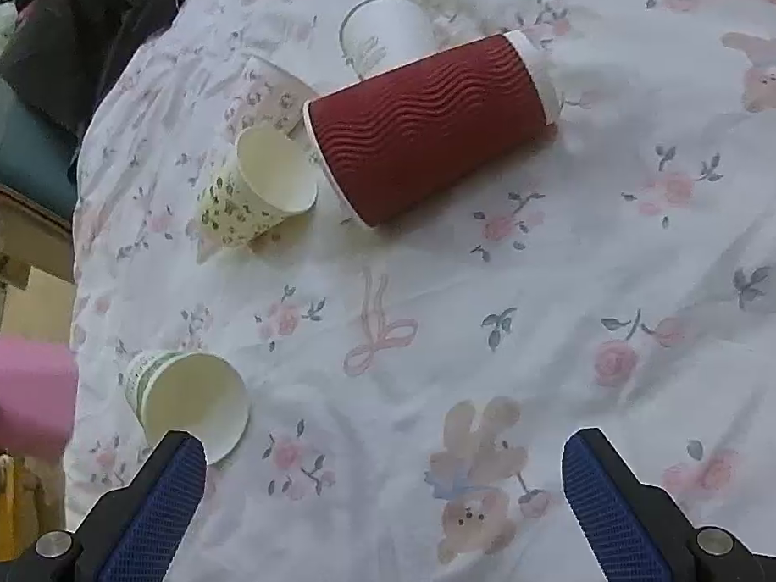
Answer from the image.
Q: What's the spatial distance between the red ribbed cup at (396, 136) and the pale patterned cup at (265, 182) in cm? Answer in a sentence.
A: The red ribbed cup at (396, 136) and the pale patterned cup at (265, 182) are 11cm apart.
Q: which is deeper the pale patterned cup at (265, 182) or the red ribbed cup at (396, 136)
Answer in a sentence.
A: Out of the pale patterned cup at (265, 182) and the red ribbed cup at (396, 136), the one further from the camera is the pale patterned cup.
Q: How long does the pale patterned cup at (265, 182) measure from end to end in cm? Answer in a sentence.
A: The estimated length of the pale patterned cup at (265, 182) is 9cm.
